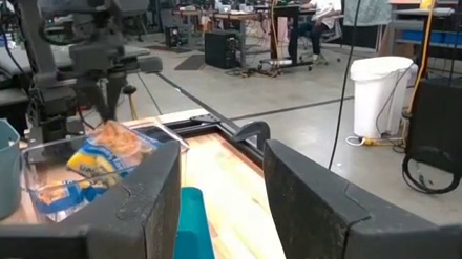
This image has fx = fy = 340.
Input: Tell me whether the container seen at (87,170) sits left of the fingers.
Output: Yes.
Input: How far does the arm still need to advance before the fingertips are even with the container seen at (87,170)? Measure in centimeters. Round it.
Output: 34 centimeters.
